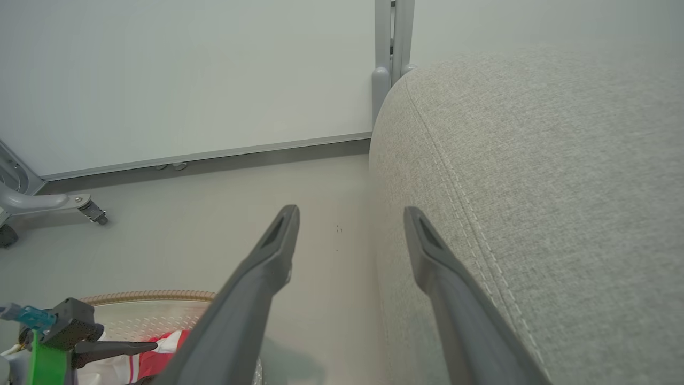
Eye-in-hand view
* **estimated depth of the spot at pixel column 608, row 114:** 16 centimetres.
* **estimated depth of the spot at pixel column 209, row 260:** 54 centimetres.
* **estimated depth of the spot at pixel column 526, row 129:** 17 centimetres.
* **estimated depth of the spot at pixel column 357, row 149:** 76 centimetres.
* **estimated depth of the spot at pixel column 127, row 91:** 56 centimetres.
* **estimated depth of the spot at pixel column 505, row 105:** 20 centimetres.
